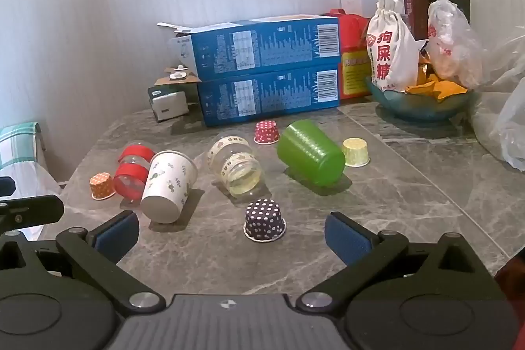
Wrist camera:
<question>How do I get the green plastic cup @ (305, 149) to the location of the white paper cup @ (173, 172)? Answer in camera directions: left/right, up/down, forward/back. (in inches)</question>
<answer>Left: 6.7 inches; down: 1.2 inches; forward: 0.2 inches.</answer>
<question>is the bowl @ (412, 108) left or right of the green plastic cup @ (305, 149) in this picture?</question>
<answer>Right.</answer>
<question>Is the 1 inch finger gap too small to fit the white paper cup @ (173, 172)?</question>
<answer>Yes.</answer>
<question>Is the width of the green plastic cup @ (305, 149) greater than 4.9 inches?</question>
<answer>No.</answer>
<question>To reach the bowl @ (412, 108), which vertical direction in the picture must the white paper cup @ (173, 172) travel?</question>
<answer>Up.</answer>
